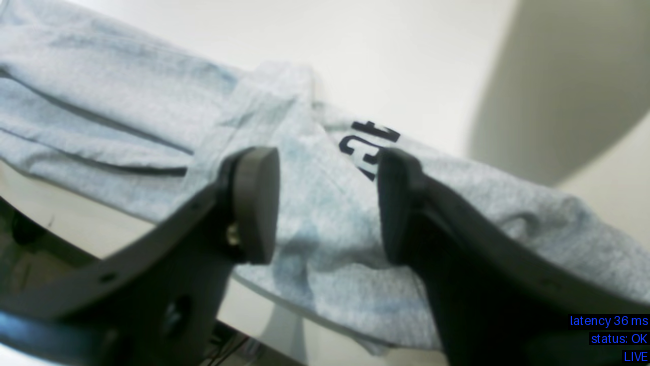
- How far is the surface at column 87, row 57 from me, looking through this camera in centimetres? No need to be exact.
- 24 cm
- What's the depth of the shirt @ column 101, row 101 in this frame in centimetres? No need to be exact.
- 23 cm
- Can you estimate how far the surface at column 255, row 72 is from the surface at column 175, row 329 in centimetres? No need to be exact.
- 20 cm
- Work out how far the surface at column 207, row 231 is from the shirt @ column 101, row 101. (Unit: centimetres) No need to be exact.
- 24 cm
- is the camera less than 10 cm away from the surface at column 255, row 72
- No
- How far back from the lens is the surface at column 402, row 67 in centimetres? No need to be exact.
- 22 cm
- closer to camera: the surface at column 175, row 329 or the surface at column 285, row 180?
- The surface at column 175, row 329
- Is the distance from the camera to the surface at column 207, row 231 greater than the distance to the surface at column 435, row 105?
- No
